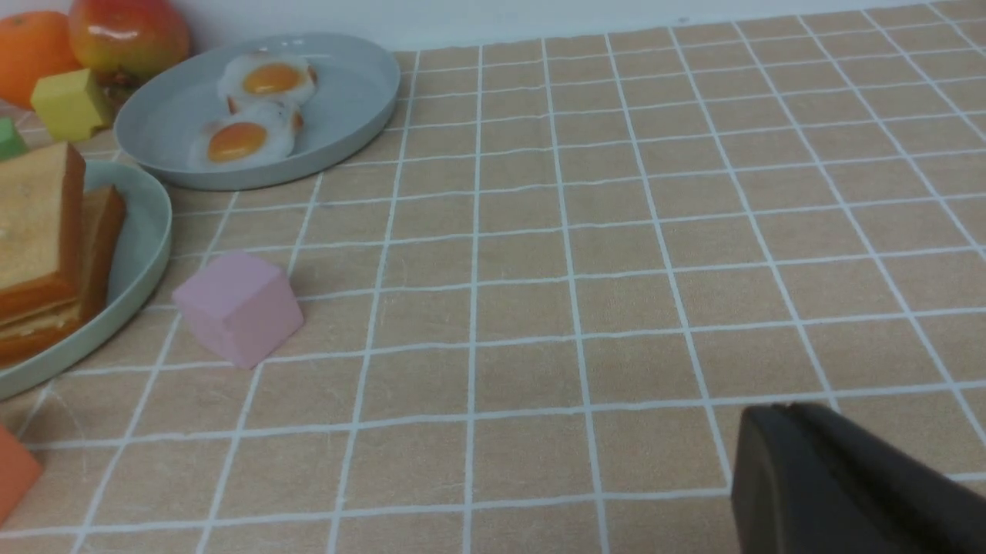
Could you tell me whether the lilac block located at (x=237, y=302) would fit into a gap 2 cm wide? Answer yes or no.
No.
